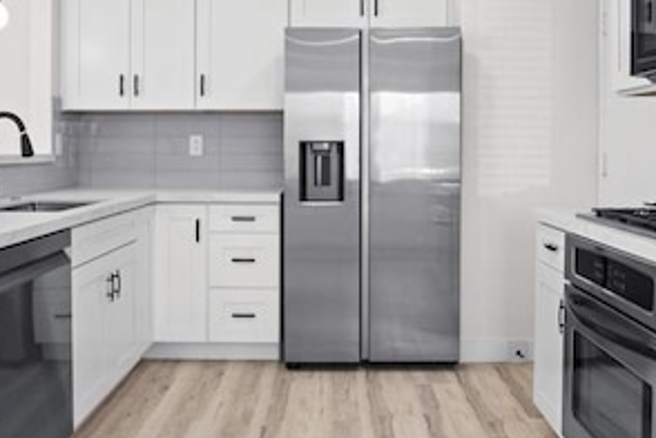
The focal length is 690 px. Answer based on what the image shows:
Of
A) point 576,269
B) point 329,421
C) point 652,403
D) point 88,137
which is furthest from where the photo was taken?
point 88,137

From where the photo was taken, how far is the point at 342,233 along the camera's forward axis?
3.69 meters

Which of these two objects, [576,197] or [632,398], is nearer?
[632,398]

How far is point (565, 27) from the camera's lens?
145 inches

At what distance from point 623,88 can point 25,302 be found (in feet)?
7.37

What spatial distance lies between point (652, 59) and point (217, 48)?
255 centimetres

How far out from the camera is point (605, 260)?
214 centimetres

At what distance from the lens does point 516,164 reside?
378cm

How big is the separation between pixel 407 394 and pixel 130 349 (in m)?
1.37

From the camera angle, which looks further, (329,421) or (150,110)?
(150,110)

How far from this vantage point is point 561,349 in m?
2.65

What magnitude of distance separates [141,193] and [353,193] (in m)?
1.14

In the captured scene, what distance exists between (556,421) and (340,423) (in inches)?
35.6

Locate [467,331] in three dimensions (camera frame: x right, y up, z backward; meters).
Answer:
(0.77, -0.61, -3.88)

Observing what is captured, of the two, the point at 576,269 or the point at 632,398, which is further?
the point at 576,269

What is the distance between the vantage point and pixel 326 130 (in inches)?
144

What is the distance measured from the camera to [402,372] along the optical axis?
376cm

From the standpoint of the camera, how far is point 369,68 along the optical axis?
11.8 feet

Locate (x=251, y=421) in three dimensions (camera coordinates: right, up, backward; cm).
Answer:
(-32, -85, -312)

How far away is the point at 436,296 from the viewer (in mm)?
3710

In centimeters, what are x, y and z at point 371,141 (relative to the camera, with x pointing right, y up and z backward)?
(23, 42, -362)

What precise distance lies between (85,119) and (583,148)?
3.02 m

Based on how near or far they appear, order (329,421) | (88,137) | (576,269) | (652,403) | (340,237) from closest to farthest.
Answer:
(652,403), (576,269), (329,421), (340,237), (88,137)
